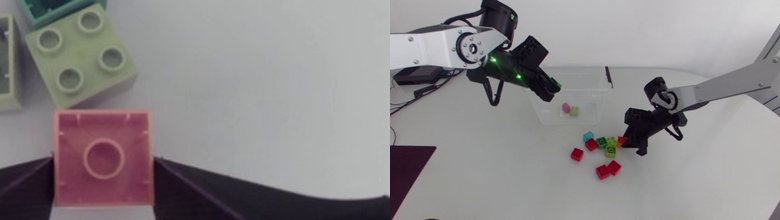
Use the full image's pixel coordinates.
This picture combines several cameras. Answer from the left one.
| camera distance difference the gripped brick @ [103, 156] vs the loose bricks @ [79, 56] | 2.2 cm |
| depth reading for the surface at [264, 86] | 15.1 cm |
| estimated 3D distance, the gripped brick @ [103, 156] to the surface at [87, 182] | 1.3 cm |
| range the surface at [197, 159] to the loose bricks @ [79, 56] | 6.1 cm |
